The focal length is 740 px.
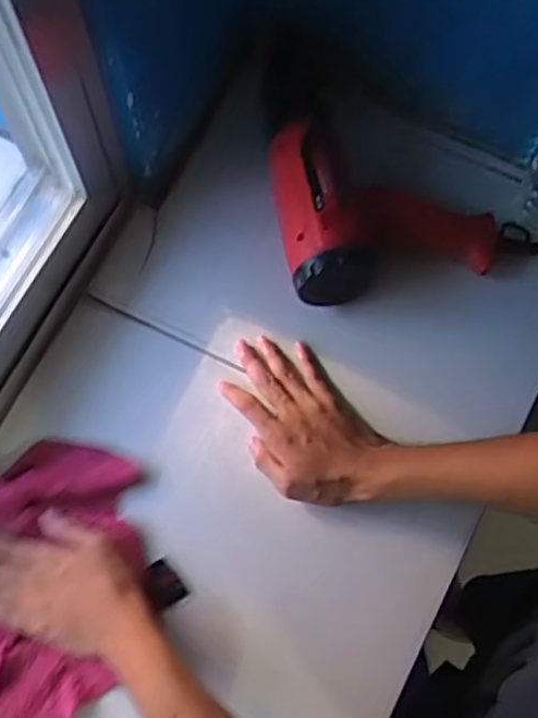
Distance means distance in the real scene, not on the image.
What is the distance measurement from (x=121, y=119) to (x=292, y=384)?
0.856 ft

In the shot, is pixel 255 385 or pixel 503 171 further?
pixel 503 171

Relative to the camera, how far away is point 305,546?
2.009 ft

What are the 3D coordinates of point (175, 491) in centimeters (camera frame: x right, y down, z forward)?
(-8.2, 11.7, 63.5)

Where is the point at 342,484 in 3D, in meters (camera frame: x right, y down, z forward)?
(0.061, 0.104, 0.603)

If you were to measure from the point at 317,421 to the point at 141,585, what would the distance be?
0.660 feet

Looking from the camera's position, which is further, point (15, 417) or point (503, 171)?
point (503, 171)

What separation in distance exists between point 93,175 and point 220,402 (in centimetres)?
22.2

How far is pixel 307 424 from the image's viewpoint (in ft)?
2.040

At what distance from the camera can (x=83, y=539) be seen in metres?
0.598

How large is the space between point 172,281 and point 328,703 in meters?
0.442

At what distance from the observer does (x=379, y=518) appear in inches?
23.92

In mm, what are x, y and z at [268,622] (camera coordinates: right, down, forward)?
(0, 223, 599)

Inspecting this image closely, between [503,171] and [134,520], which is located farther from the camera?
[503,171]

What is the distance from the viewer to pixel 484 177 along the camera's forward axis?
0.750 metres

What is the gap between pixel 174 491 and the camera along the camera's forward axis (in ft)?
2.081

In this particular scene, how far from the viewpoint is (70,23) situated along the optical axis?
0.552m

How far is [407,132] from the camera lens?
760 millimetres

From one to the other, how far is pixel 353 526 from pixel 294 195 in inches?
11.15

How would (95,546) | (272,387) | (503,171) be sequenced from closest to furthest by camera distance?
1. (95,546)
2. (272,387)
3. (503,171)

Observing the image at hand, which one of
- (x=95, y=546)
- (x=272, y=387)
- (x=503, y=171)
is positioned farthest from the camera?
(x=503, y=171)

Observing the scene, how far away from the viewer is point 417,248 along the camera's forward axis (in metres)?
0.669

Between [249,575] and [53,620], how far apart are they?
16.5cm
